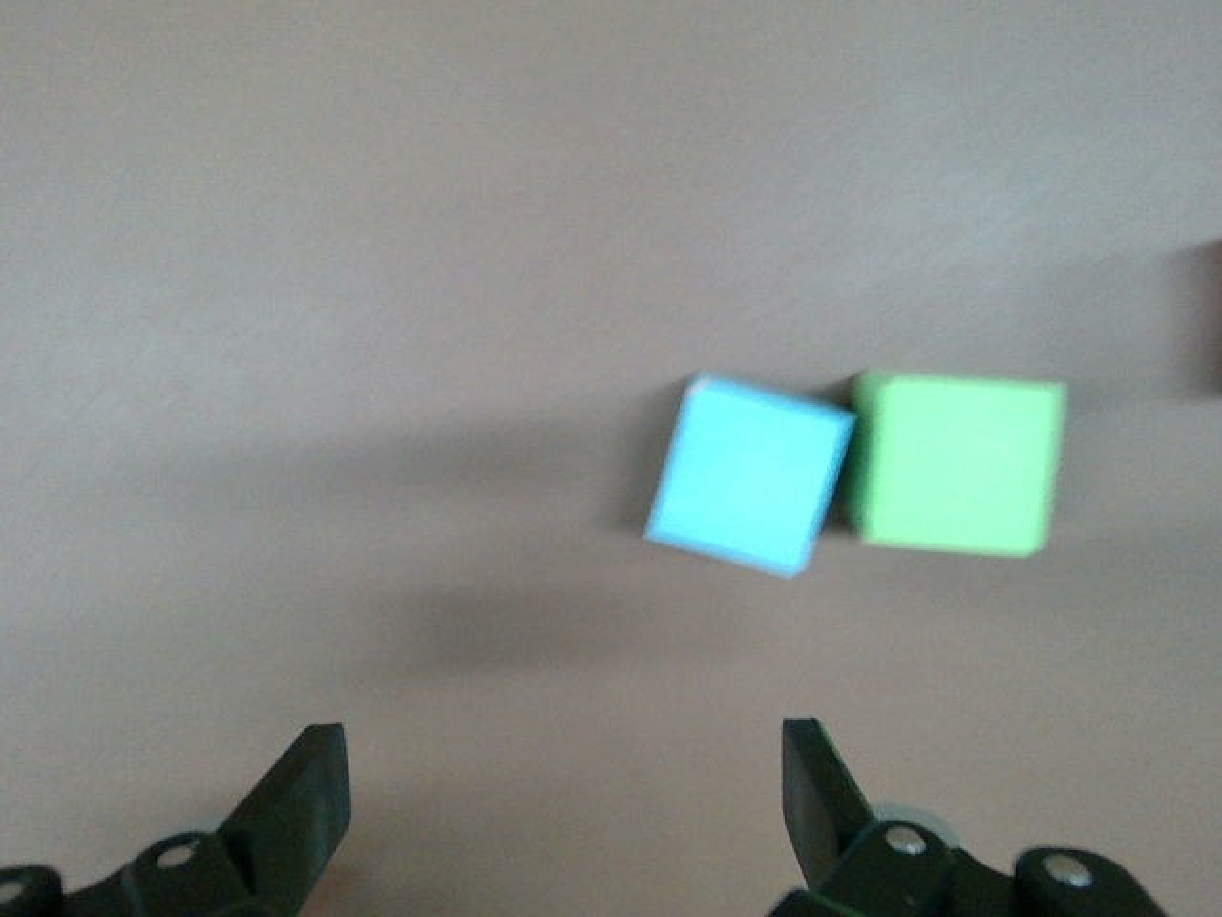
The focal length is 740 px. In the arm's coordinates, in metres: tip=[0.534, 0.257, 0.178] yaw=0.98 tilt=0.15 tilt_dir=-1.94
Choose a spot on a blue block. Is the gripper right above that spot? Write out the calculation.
Blue block: at (757, 453)
Going straight down, the gripper lands at: (644, 533)
Offset right in the image ≈ 0.047 m
Offset up in the image ≈ 0.046 m
Image right, in the arm's axes = (cos(yaw), sin(yaw)) = (cos(0.98), sin(0.98)) = (0.557, 0.830)
Image up, in the arm's axes = (-sin(yaw), cos(yaw)) = (-0.830, 0.557)
Move = offset right × image right + offset up × image up = 0.047 × (0.557, 0.830) + 0.046 × (-0.830, 0.557) = (-0.012, 0.065) m
Goal = tip + move = (0.534, 0.257) + (-0.012, 0.065) = (0.522, 0.322) m
Distance to move = √((-0.012)² + 0.065²) = 0.066 m
Lined up (within 0.02 m)? 0.066 ≥ 0.02, so no
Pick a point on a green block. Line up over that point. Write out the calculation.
Green block: at (951, 463)
Going straight down, the gripper lands at: (644, 533)
Offset right in the image ≈ 0.115 m
Offset up in the image ≈ 0.044 m
Image right, in the arm's axes = (cos(yaw), sin(yaw)) = (cos(0.98), sin(0.98)) = (0.557, 0.830)
Image up, in the arm's axes = (-sin(yaw), cos(yaw)) = (-0.830, 0.557)
Move = offset right × image right + offset up × image up = 0.115 × (0.557, 0.830) + 0.044 × (-0.830, 0.557) = (0.028, 0.120) m
Goal = tip + move = (0.534, 0.257) + (0.028, 0.120) = (0.562, 0.377) m
Distance to move = √(0.028² + 0.120²) = 0.123 m
Already lined up (within 0.02 m)? 0.123 ≥ 0.02, so no
